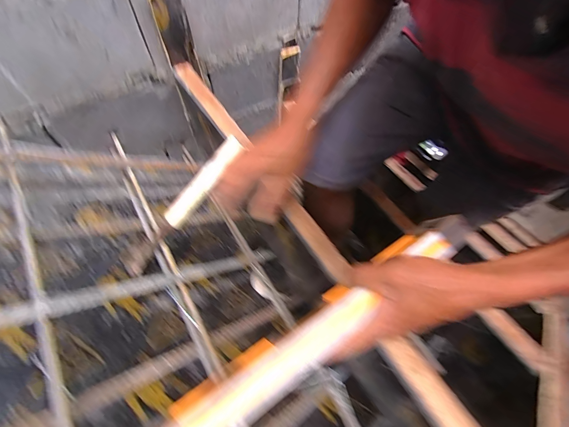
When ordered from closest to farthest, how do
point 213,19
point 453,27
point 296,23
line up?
1. point 453,27
2. point 213,19
3. point 296,23

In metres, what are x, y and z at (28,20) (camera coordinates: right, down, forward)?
(-0.451, -0.338, 0.491)

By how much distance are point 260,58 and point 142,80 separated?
1.046ft

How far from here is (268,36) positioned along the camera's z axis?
2.489 ft

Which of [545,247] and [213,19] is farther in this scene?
[213,19]

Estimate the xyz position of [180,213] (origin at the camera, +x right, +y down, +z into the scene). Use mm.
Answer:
(-201, 0, 541)

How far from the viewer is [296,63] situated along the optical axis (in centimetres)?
85.0

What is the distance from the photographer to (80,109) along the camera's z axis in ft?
2.077

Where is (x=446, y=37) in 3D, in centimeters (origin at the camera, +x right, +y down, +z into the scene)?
(15.5, -16.9, 26.8)

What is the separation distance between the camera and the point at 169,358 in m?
0.479

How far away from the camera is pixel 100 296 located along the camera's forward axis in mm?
446

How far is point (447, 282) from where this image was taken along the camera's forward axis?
24.0 cm

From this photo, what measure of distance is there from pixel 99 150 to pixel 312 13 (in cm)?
68.6

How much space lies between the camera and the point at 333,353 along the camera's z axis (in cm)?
26.4

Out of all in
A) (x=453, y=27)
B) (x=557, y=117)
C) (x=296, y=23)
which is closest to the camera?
(x=557, y=117)

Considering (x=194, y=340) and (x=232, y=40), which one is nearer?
(x=194, y=340)

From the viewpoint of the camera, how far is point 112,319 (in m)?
0.527

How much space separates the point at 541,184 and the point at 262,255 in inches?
22.36

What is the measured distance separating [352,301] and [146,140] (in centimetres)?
76.1

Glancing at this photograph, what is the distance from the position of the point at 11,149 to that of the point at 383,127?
26.86 inches

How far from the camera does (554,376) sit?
0.513 metres

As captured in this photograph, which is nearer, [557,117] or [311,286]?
[557,117]

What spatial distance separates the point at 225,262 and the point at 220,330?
14.3 centimetres
